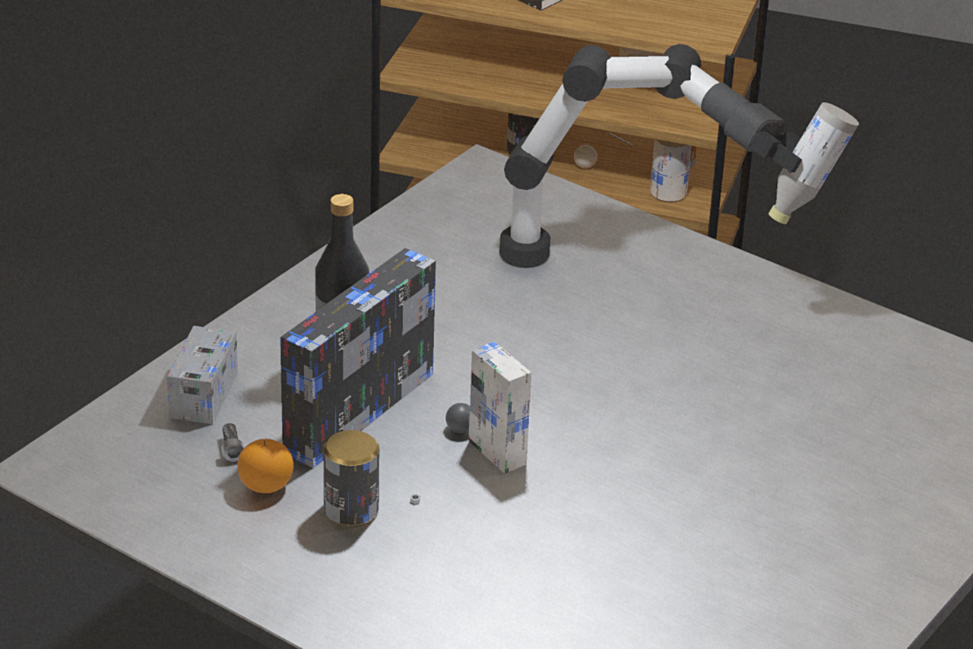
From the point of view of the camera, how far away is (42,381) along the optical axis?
4.720 m

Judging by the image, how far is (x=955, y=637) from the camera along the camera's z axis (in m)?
4.194

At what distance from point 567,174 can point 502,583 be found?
1424 mm

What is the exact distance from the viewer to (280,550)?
3.170 meters

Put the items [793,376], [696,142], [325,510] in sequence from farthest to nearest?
1. [696,142]
2. [793,376]
3. [325,510]

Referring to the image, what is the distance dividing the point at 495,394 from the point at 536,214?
20.32 inches

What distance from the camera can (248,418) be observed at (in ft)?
11.163

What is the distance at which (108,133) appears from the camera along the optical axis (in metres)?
5.508

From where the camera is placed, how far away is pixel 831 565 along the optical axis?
10.435 ft

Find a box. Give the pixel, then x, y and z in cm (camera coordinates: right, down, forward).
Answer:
(499,406), at (1.8, 11.2, 327.0)

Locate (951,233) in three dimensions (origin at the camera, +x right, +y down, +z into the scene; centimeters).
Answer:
(101.4, -19.8, 527.2)

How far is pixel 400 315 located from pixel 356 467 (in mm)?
291

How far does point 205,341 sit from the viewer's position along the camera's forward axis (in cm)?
342.5

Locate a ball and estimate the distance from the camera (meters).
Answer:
[458,417], 3.362 meters

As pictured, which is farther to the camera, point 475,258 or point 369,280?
point 475,258

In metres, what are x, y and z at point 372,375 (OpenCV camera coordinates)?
(-0.158, 0.071, 3.359)

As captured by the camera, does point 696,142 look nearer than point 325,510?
No

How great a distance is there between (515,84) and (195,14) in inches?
73.28

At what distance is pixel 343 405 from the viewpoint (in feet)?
10.892
